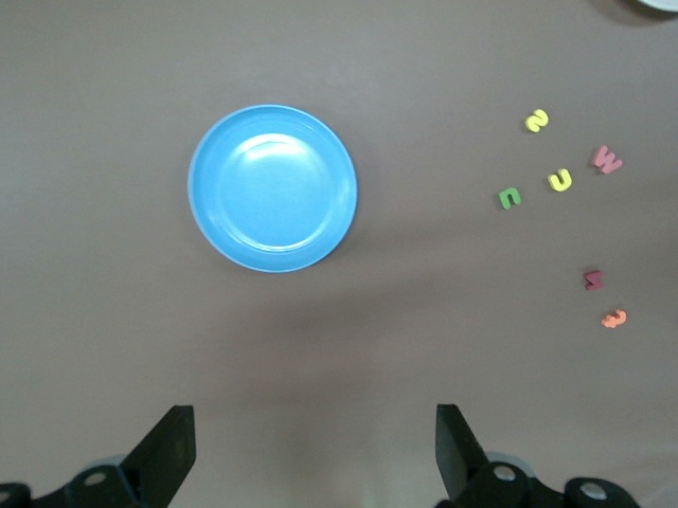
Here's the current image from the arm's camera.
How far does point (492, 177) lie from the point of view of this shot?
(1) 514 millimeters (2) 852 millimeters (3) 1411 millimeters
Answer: 1
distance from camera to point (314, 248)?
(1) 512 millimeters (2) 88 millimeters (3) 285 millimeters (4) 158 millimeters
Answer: 1
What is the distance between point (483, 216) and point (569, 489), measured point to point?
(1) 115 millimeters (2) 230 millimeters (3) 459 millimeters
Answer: 3
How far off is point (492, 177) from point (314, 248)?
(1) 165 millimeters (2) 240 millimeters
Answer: 2
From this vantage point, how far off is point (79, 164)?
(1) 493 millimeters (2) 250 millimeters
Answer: 1
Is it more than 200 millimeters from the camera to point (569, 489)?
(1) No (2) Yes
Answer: 1
